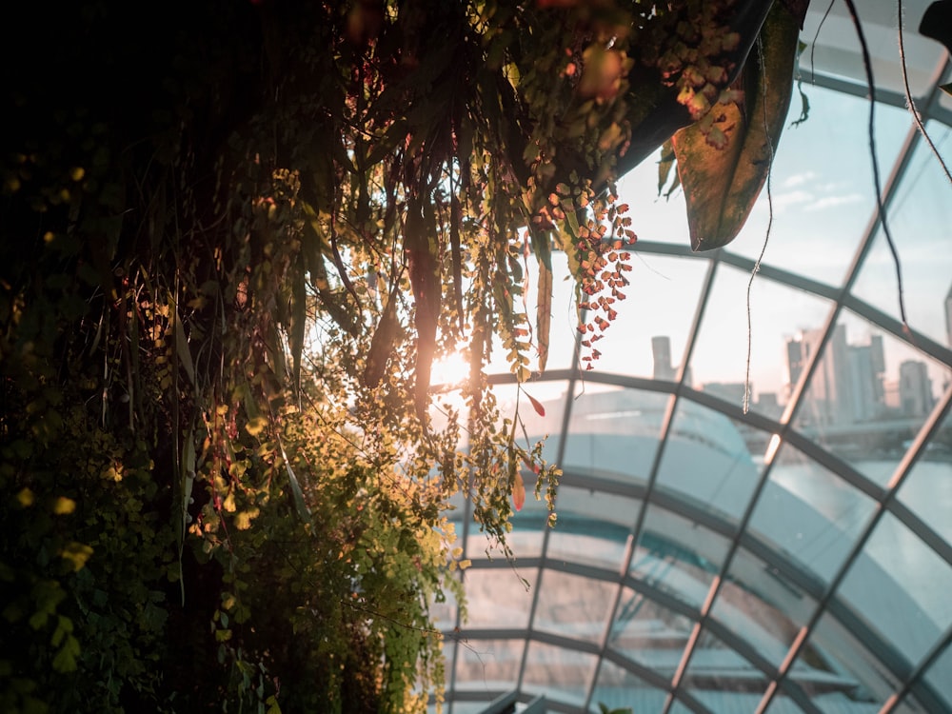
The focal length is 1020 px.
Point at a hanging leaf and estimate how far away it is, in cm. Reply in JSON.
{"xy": [424, 301], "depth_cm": 148.7}
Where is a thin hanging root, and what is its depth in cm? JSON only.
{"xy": [766, 237], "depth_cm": 144.5}
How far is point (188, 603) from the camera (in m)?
1.744
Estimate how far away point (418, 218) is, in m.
1.481
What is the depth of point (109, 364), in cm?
155.4
